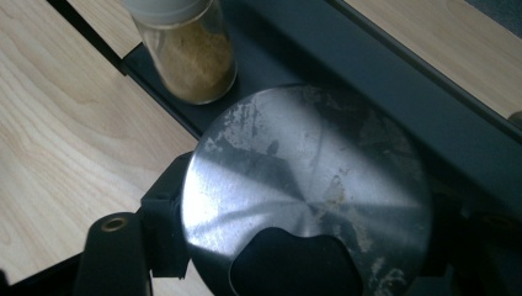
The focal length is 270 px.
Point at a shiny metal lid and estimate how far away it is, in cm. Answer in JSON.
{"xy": [305, 168], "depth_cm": 7.3}
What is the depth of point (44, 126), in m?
0.279
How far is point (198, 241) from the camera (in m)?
0.070
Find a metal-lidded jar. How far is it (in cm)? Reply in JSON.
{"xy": [180, 25], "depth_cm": 17.9}
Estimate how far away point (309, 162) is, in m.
0.073
